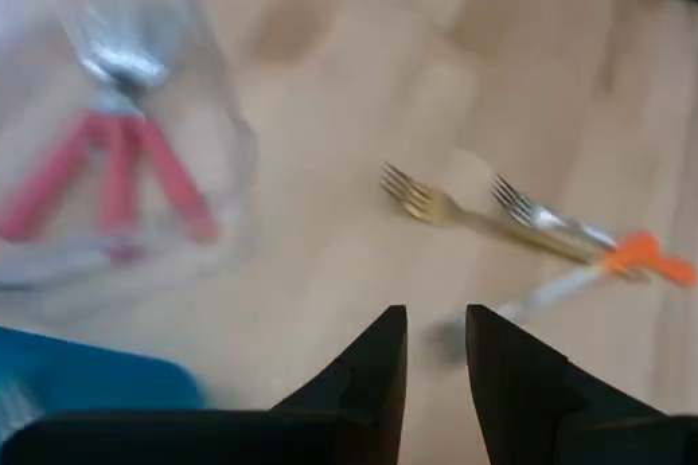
Operator: To bring the silver fork at pixel 531,214 and the gripper together by moving only the gripper, which way should it go in the camera view: left or right?
Robot: Right
Operator: If the gripper moved sideways into the silver fork at pixel 531,214, which side of the gripper, right or left, would lead into the contact, as the camera sees it?
Robot: Right
